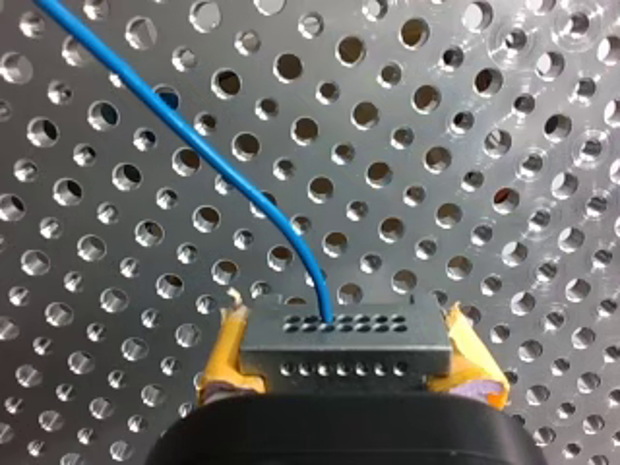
**Please tell me the depth of the point at <146, 216> as seen from the camera.**
199mm

**How far are the point at <18, 20> and the grey connector near <345, 340> from each other?**
140mm

**Can you tell how far the grey connector near <345, 340> is from the camera?**
121mm

**Can you tell me whether the point at <419, 405> or the point at <18, 20> is closer to the camera?**
the point at <419, 405>

**What's the distance to the point at <278, 28> from the camera position?**
181mm

